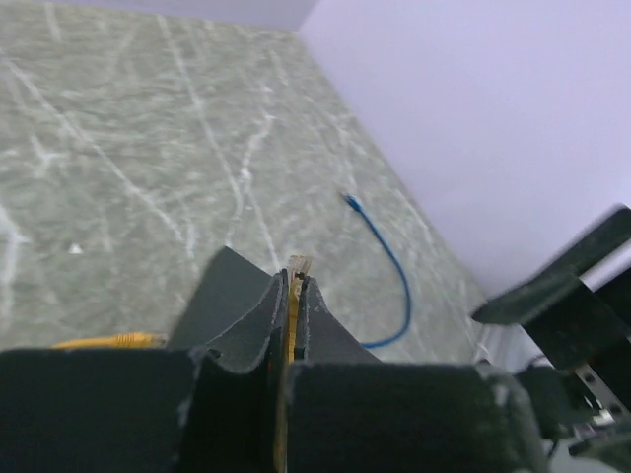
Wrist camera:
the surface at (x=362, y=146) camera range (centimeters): 75.2
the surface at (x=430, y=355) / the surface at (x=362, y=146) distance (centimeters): 40.4
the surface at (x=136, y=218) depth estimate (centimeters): 37.9
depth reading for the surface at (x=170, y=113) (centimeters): 47.2
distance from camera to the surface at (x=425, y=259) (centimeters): 69.6
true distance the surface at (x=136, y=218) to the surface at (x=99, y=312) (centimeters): 10.3
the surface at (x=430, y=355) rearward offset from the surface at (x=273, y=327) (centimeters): 47.8
